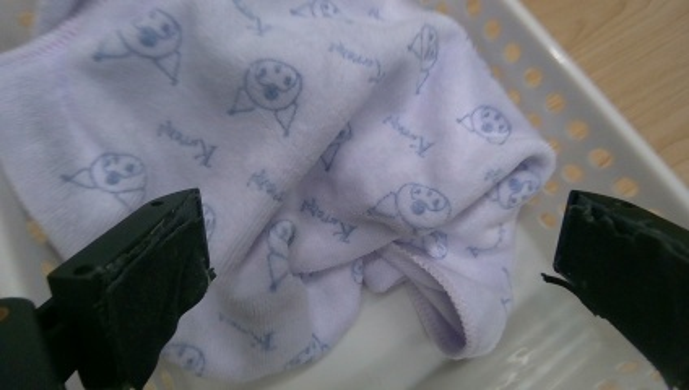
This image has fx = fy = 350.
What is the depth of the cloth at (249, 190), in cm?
13.5
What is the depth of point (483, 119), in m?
0.158
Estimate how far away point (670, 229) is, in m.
0.066
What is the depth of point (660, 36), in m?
0.277
